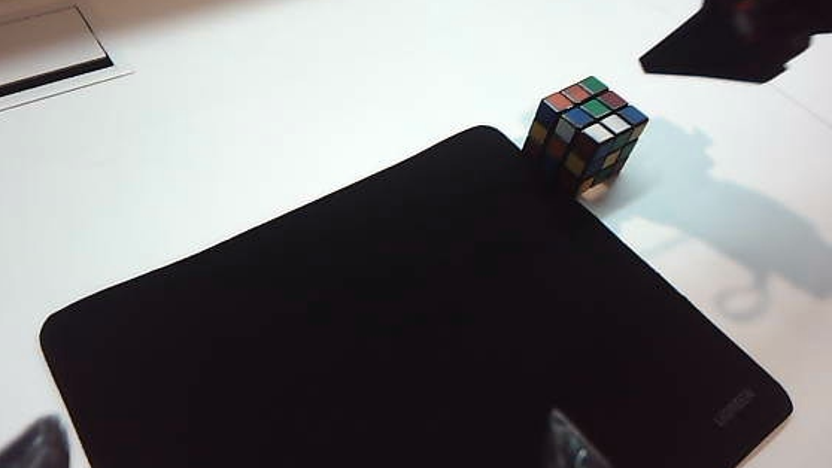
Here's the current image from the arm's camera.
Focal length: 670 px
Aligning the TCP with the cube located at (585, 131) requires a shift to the right.
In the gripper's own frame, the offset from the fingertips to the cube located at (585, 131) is 16.1 cm right, 13.0 cm down and 37.4 cm forward.
